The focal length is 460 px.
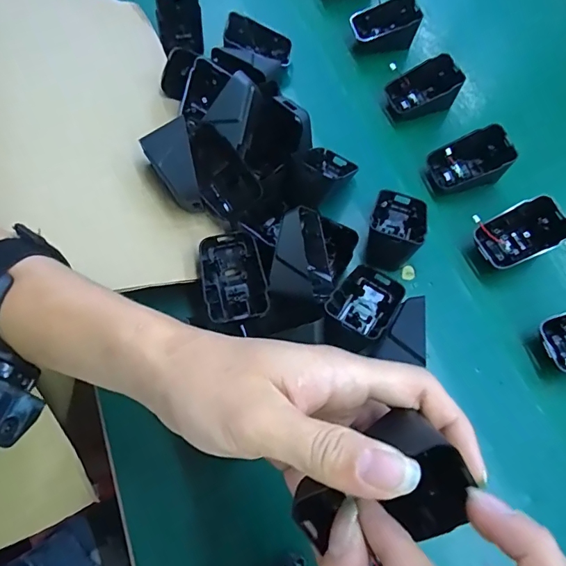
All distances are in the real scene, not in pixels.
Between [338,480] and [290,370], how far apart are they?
0.04m

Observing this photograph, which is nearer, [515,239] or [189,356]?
[189,356]

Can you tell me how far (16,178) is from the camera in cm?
33.3

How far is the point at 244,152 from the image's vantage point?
1.303 ft

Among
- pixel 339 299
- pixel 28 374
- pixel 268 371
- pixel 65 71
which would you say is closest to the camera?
pixel 268 371

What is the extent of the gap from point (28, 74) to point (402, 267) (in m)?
0.35

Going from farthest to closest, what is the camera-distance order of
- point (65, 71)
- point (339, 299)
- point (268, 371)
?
point (65, 71) > point (339, 299) > point (268, 371)

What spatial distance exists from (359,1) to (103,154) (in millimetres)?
345

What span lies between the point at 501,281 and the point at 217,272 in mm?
245

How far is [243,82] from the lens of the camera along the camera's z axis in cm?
36.6

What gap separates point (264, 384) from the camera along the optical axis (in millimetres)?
181

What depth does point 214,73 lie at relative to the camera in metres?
0.42

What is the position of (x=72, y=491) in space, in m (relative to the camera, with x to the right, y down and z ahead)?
(-0.162, 0.161, 0.352)

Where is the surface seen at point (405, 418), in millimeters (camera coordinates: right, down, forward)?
(52, 58, 196)

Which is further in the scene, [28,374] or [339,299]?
[339,299]

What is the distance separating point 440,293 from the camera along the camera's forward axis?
37.2cm

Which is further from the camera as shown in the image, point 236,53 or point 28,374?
point 236,53

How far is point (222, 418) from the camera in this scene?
6.82 inches

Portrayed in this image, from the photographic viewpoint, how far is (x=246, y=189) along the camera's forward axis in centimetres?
37.7

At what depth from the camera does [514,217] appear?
387mm

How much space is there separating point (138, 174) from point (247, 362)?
0.24 meters

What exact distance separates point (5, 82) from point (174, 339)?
30.0 cm

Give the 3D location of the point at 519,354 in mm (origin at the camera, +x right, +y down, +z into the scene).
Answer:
(191, 58, 369)
